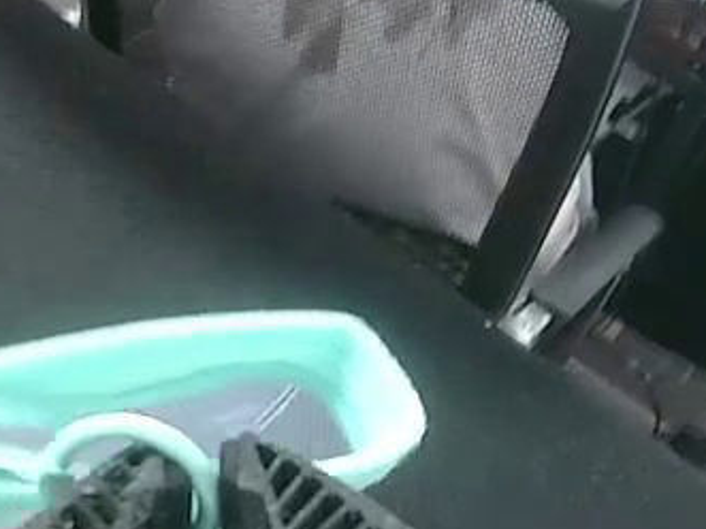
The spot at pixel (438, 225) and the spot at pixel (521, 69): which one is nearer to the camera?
spot at pixel (521, 69)
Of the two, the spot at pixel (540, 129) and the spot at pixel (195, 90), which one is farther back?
spot at pixel (195, 90)
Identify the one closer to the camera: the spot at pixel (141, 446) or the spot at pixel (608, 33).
spot at pixel (141, 446)
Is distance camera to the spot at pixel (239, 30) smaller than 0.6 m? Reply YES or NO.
NO
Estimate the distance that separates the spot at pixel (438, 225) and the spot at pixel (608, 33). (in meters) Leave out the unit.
0.219
